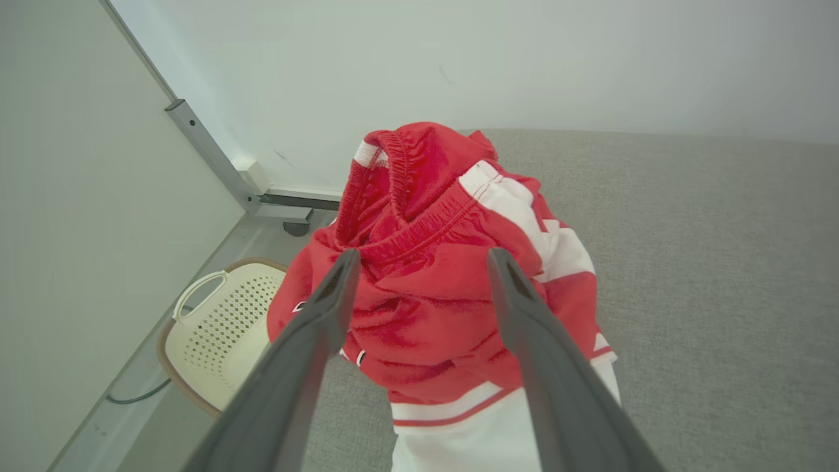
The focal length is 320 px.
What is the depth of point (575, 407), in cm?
6.2
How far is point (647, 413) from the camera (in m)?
0.18
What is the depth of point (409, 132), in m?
0.23
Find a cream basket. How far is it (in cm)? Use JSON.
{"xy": [217, 321], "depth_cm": 63.1}
